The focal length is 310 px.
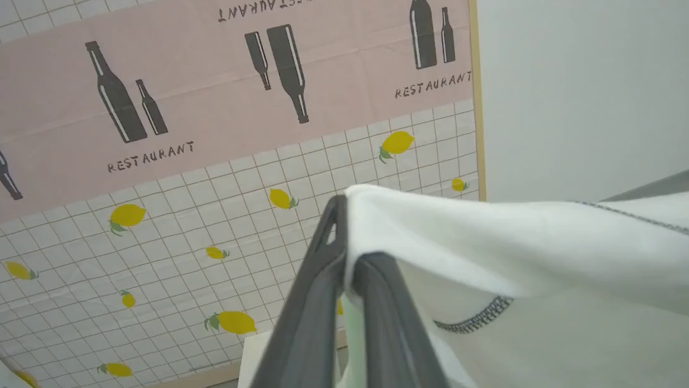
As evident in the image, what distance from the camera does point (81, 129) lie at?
0.546 metres

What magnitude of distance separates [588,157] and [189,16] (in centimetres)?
121.8

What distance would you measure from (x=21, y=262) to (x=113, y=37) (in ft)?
1.736

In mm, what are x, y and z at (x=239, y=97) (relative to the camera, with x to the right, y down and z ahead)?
(-204, -189, 583)

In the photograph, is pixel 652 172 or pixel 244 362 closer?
pixel 244 362

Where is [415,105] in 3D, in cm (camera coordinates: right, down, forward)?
(15.0, -19.2, 65.6)

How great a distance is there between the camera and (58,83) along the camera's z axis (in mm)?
510

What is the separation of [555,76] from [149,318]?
1.285 meters

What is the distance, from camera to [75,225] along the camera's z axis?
2.009 feet

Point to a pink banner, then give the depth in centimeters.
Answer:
(188, 93), 56.2 centimeters

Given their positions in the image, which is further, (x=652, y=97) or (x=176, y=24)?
(x=652, y=97)

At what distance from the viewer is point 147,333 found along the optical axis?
2.469 ft

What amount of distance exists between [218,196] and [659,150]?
1.477 meters

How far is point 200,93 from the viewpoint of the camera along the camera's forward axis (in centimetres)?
56.6

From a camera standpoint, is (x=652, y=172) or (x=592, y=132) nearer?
(x=592, y=132)

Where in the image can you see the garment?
[564,270]

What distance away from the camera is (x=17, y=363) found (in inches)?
28.16

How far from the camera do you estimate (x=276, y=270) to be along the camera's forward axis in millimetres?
751

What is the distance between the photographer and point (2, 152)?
1.745 ft
